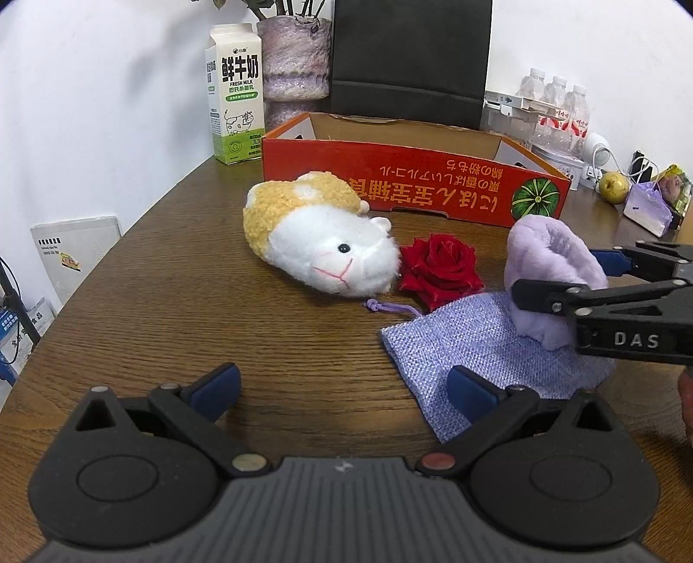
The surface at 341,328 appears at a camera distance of 18.8 centimeters.
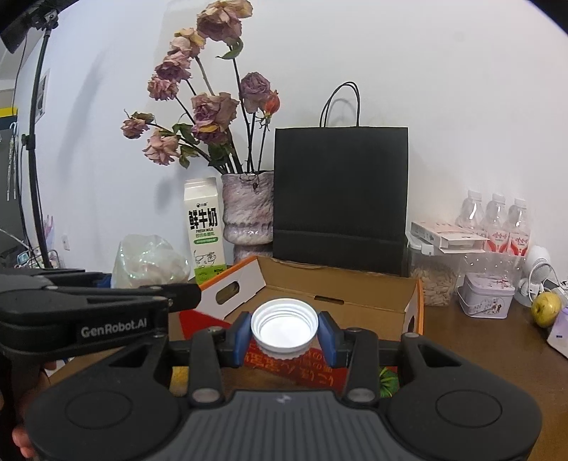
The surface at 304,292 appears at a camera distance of 51.7 centimeters.
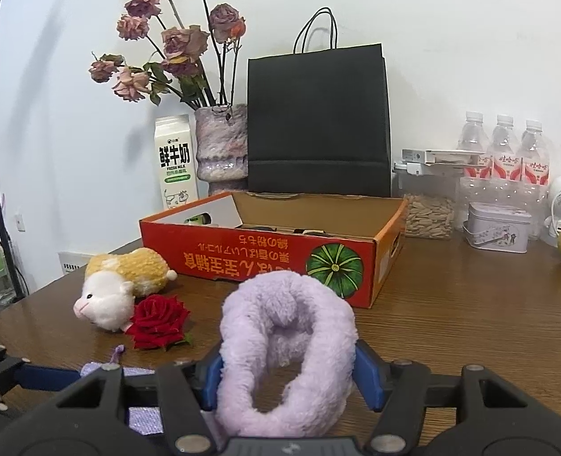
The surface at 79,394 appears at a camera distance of 6.7 centimeters.
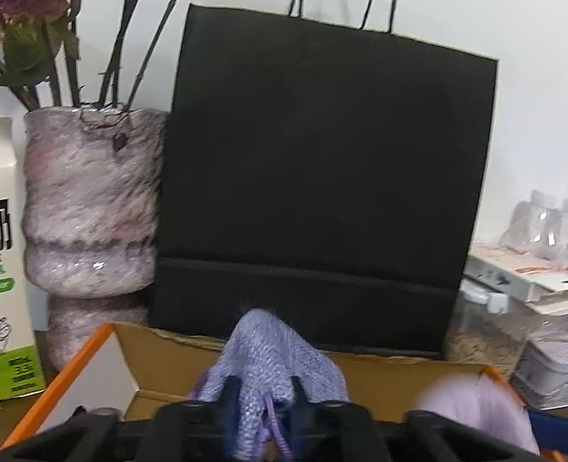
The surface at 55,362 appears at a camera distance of 31.2 centimeters.
